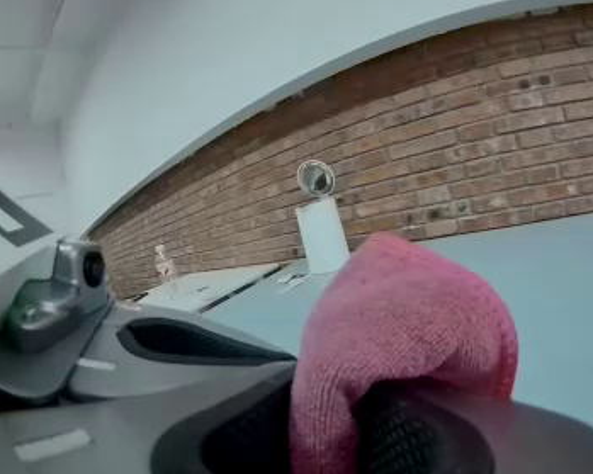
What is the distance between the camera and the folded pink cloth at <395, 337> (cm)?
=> About 7.1 cm from the camera.
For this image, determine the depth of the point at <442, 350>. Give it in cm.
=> Roughly 6.4 cm.
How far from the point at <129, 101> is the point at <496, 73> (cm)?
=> Roughly 200.1 cm in a straight line.
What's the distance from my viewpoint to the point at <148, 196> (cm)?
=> Depth: 179.6 cm.
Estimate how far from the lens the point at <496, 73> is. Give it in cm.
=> The point at <496, 73> sits about 56.6 cm away.
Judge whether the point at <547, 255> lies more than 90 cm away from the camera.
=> No.
